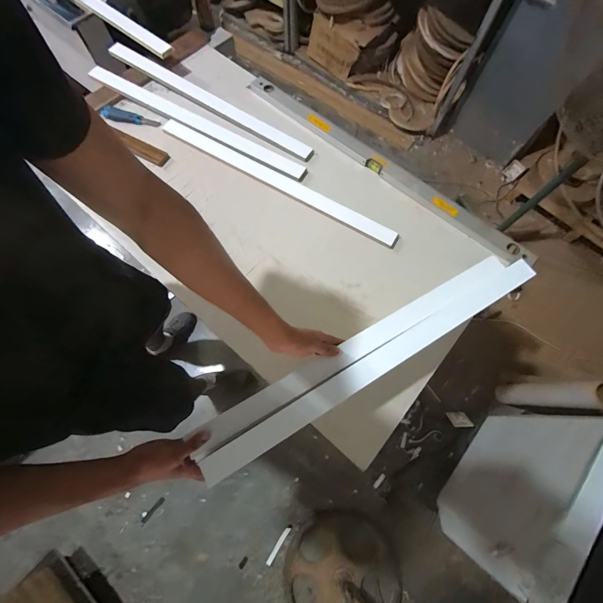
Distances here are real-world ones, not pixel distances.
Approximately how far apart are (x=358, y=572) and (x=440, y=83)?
2.644 m

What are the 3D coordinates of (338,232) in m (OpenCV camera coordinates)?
(0.100, -0.186, 0.789)

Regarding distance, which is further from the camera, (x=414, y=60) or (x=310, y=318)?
(x=414, y=60)

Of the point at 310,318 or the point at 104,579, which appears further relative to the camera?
the point at 104,579

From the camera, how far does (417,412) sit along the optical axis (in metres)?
1.378

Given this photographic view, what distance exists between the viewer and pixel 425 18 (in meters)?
1.658

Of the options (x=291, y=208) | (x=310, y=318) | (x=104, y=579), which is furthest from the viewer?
(x=104, y=579)

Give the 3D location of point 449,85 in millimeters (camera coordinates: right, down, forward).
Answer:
(895, -1308, 1768)

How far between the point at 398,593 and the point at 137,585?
1023mm

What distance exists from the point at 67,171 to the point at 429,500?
5.205ft

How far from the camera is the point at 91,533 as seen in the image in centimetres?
121.3

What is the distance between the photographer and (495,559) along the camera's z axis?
32.37 inches

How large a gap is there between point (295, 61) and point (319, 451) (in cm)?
260.9

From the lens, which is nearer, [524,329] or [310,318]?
[310,318]

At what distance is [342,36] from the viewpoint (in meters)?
1.848

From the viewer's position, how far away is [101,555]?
1162 mm

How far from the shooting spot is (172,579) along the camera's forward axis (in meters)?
1.202

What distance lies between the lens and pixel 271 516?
1257mm

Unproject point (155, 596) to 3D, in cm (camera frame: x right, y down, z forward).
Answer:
(-57.2, 115.6, 114.7)

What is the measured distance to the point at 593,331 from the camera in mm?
1553

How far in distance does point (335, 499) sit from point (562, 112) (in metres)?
2.581

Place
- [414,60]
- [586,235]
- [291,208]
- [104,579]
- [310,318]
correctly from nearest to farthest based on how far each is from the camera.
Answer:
[310,318] < [291,208] < [104,579] < [586,235] < [414,60]

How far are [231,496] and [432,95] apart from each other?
258.8 centimetres
